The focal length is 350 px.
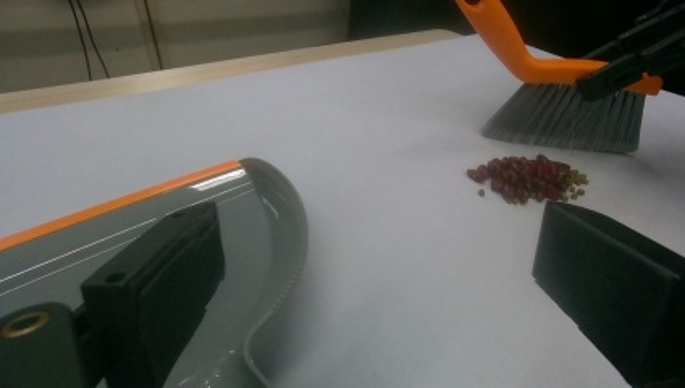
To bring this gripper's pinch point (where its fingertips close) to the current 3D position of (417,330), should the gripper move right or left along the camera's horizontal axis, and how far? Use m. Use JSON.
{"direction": "right", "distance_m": 0.028}

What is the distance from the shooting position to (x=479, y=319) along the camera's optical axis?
184 millimetres

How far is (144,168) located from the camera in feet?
0.829

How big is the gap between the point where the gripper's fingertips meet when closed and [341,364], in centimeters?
8.5

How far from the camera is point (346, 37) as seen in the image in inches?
66.79

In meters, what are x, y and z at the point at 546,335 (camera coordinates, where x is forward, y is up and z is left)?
(0.180, -0.073, -0.106)

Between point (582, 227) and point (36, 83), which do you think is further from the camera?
point (36, 83)

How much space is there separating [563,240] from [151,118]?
322mm

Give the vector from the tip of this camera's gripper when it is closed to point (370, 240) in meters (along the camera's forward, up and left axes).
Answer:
(0.106, -0.021, -0.008)

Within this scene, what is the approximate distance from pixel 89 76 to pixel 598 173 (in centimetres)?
141.1

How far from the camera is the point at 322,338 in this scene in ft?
0.554

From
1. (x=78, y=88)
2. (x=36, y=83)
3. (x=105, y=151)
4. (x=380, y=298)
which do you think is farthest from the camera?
(x=36, y=83)

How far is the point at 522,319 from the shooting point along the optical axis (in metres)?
0.186

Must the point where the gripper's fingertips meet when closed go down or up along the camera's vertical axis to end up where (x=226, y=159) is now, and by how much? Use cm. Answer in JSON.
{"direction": "up", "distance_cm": 3.4}

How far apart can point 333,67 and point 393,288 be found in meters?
0.317

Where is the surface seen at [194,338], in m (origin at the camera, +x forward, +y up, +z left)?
(0.163, -0.067, 0.069)

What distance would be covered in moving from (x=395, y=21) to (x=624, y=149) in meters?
1.247

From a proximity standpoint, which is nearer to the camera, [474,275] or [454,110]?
[474,275]

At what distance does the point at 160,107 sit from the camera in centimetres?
32.2

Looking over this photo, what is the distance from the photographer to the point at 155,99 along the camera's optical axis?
33.1 centimetres

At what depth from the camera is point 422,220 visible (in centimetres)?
23.7

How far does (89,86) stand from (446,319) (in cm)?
42.5

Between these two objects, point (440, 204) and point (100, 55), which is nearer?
point (440, 204)

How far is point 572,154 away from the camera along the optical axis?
0.323 metres

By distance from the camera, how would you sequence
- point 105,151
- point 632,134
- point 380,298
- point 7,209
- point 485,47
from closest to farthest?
point 380,298, point 7,209, point 105,151, point 632,134, point 485,47

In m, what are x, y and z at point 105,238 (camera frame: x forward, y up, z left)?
(0.197, -0.025, 0.134)

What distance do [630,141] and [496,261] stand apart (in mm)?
229
